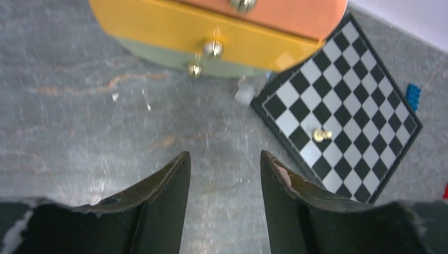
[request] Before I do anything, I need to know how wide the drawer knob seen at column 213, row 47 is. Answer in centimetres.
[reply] My estimate is 2.0 centimetres.
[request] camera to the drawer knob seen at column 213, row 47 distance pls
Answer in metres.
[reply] Depth: 0.229 metres.
